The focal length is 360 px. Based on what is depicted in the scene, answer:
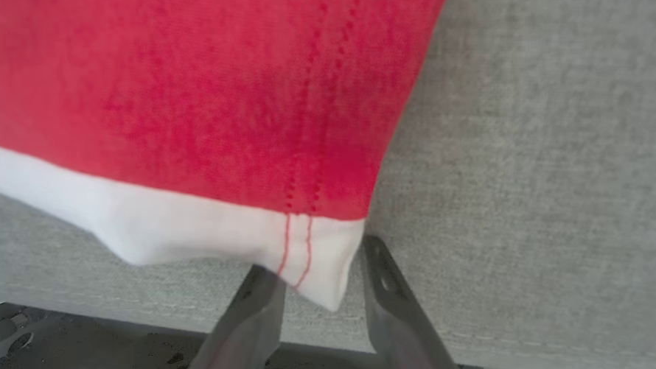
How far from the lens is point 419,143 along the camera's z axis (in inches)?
2.83

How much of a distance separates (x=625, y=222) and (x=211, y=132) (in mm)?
88

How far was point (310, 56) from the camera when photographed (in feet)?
0.227

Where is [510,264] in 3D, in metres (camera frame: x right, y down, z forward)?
(0.042, 0.018, 0.081)

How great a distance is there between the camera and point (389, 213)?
0.080 m

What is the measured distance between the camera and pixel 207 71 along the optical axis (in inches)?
2.88

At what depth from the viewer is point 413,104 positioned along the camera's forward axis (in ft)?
0.228

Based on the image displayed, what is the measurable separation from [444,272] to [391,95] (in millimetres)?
44

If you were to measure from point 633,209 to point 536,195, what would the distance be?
0.020 meters

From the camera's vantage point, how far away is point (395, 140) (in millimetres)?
73

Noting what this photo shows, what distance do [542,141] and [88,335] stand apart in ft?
1.617

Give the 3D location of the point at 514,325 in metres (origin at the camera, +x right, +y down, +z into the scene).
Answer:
(0.048, 0.037, 0.090)

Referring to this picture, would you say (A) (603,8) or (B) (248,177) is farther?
(B) (248,177)

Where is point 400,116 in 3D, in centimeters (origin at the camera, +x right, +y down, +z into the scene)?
(1.4, -1.3, 7.1)

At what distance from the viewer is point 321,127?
7.4 cm

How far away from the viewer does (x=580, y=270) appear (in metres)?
0.079

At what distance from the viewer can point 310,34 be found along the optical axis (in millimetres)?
68

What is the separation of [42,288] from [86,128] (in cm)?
7.5

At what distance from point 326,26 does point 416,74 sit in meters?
0.019
